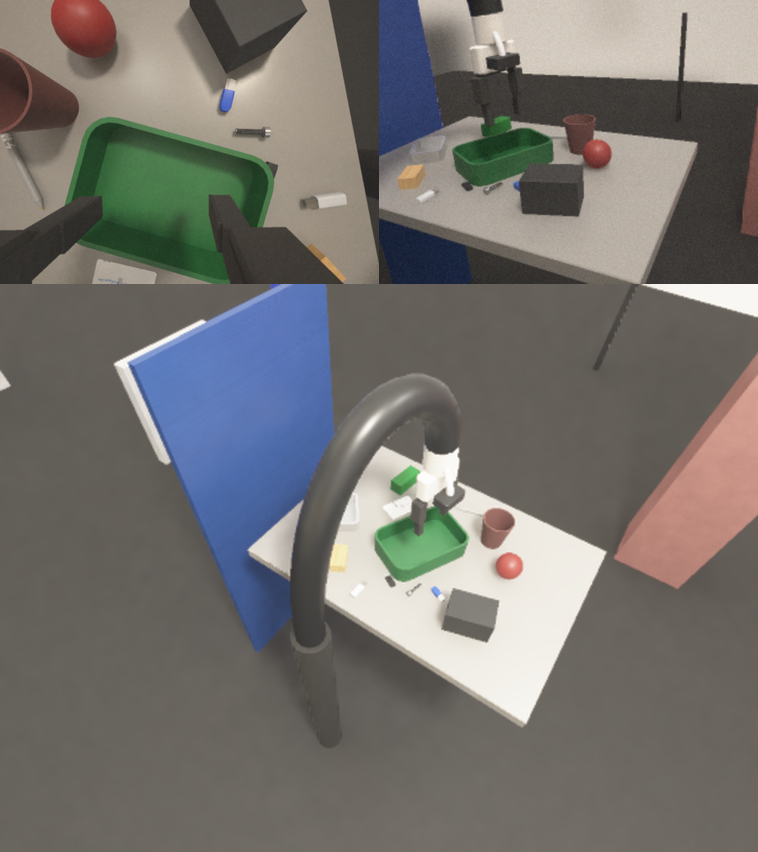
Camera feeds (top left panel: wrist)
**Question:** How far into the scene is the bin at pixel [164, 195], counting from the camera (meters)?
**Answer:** 0.241 meters from the camera.

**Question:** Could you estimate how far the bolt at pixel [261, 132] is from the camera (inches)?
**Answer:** About 9.0 inches.

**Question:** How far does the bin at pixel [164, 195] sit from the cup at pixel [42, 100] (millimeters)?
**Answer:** Roughly 174 millimeters in a straight line.

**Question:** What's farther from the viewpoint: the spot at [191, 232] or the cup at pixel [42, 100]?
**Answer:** It would be the spot at [191, 232].

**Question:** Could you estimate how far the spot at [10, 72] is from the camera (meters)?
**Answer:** 0.193 meters.

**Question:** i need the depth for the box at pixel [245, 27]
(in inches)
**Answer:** About 6.7 inches.

